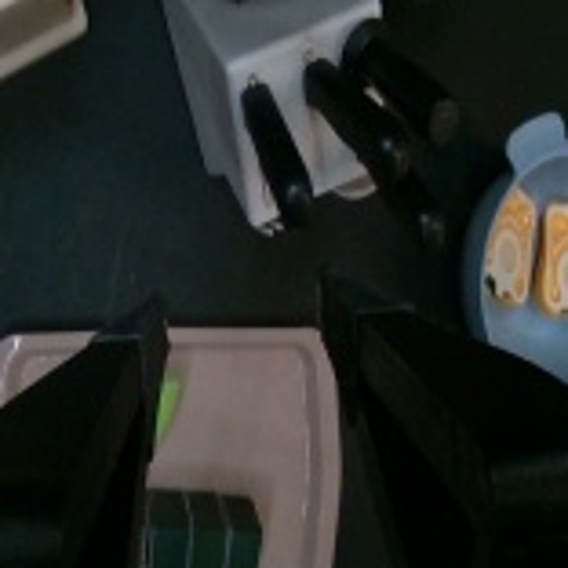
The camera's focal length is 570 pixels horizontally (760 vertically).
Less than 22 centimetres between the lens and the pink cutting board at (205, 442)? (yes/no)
no
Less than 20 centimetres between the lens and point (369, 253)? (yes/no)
no
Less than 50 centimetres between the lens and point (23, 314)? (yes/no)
yes
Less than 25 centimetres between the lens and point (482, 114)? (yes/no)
no
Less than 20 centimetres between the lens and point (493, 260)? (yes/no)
no
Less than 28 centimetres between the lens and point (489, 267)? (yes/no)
no
